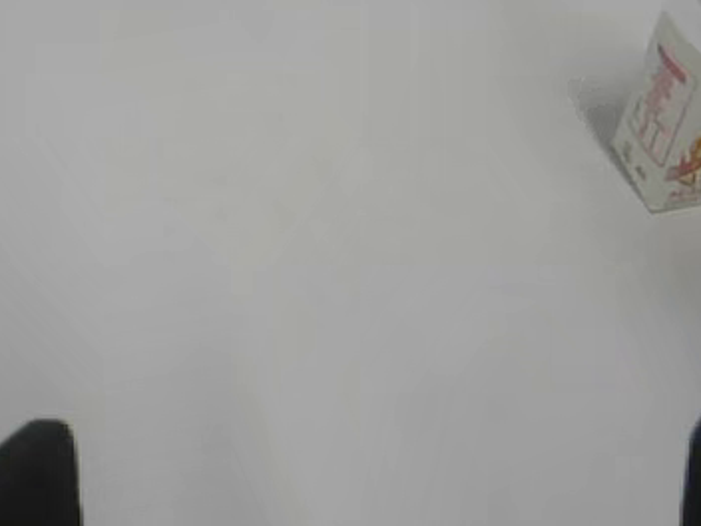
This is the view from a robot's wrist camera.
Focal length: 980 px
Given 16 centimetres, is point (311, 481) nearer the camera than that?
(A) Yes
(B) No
B
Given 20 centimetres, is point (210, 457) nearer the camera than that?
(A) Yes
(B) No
B
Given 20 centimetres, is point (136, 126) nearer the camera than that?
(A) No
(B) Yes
A
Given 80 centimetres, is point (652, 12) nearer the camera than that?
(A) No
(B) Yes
B
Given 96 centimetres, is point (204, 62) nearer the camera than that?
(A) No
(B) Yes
B
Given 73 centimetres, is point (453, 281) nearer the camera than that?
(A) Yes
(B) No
A
